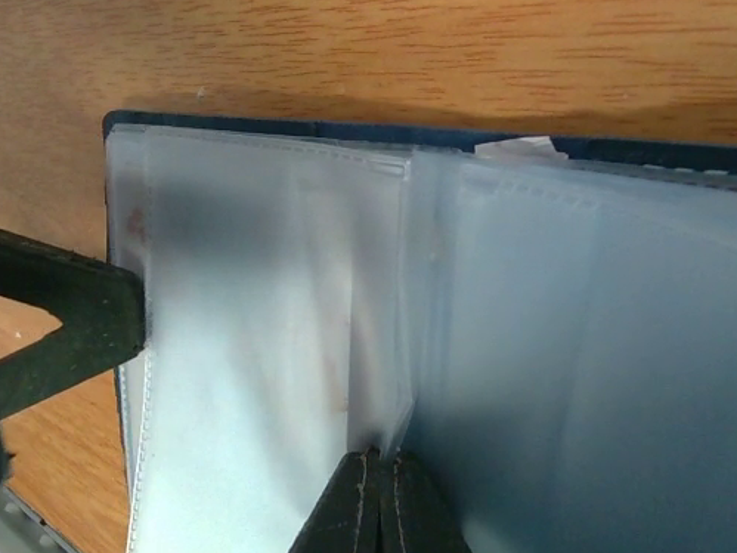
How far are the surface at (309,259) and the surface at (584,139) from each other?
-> 4 cm
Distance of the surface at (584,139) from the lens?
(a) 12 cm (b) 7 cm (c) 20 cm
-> (b)
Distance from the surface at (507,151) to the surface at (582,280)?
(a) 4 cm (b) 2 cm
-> (b)
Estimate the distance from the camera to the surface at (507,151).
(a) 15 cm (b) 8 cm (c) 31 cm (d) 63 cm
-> (b)
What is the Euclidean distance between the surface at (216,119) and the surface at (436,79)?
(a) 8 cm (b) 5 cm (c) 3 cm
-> (b)
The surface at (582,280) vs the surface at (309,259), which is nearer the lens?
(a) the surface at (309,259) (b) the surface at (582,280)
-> (b)
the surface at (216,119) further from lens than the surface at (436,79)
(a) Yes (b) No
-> (a)
